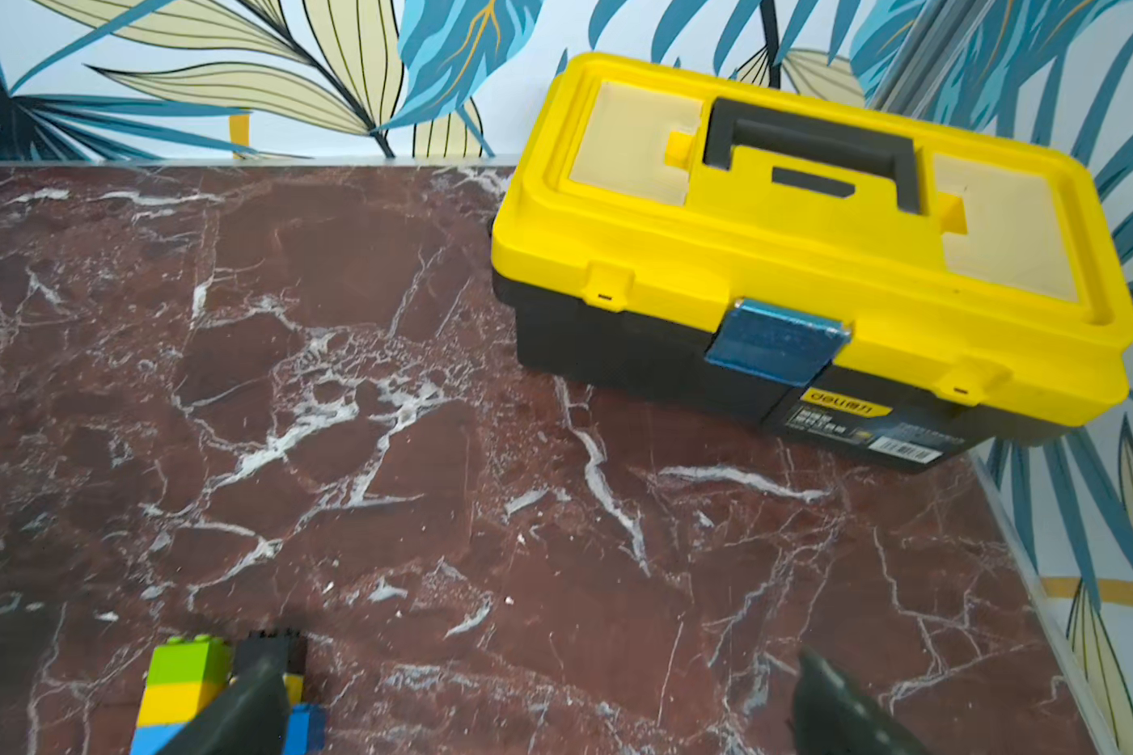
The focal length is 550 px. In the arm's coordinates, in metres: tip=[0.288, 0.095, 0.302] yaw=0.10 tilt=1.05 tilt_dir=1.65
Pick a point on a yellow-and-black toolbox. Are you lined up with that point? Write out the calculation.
Yellow-and-black toolbox: at (808, 264)
Spot straight below the gripper: (520, 734)
Gap right in the picture ~ 0.149 m
Gap up in the picture ~ 0.199 m
Picture right, in the arm's axes = (cos(yaw), sin(yaw)) = (cos(0.10), sin(0.10)) = (0.995, 0.100)
Picture up, in the arm's axes = (-sin(yaw), cos(yaw)) = (-0.100, 0.995)
Move = gap right * picture right + gap up * picture up = 0.149 * (0.995, 0.100) + 0.199 * (-0.100, 0.995) = (0.128, 0.213) m
New position = tip + move = (0.288, 0.095) + (0.128, 0.213) = (0.416, 0.308) m
Length of the move = sqrt(0.128**2 + 0.213**2) = 0.249 m
Lined up (within 0.02 m)? 0.249 >= 0.02, so no
